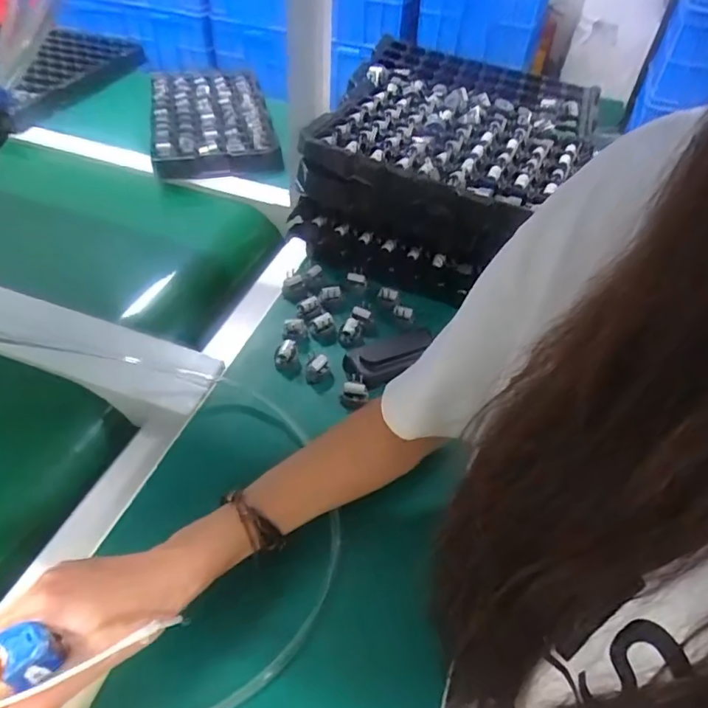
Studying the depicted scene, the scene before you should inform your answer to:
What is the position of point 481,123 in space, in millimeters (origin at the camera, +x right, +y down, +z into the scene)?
(166, -301, 707)

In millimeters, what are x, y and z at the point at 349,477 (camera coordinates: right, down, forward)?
(-4, 102, 447)

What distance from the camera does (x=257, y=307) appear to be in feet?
2.484

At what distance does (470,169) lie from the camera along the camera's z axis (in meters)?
0.623

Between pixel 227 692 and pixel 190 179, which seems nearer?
pixel 227 692

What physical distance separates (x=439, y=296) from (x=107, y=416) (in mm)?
407

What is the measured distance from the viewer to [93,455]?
591mm

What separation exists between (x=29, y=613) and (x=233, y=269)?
0.569 meters

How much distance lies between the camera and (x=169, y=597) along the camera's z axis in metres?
0.360

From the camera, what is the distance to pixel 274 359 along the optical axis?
60.1 centimetres

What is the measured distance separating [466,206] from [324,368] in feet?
0.774

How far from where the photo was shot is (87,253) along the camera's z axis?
0.908 metres

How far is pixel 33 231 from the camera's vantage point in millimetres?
843

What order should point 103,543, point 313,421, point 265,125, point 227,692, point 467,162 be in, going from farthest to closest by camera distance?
point 265,125 → point 467,162 → point 313,421 → point 103,543 → point 227,692

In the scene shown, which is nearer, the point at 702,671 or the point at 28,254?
the point at 702,671

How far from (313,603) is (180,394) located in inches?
10.02

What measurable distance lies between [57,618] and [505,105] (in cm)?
83.7

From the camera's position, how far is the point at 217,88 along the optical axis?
3.357 feet

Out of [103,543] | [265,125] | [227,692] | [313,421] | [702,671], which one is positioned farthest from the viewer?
[265,125]

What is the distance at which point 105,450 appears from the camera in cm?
58.7

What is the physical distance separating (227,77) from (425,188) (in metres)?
0.662

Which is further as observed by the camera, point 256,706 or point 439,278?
point 439,278

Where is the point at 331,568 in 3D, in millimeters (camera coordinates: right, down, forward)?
(-18, 174, 438)
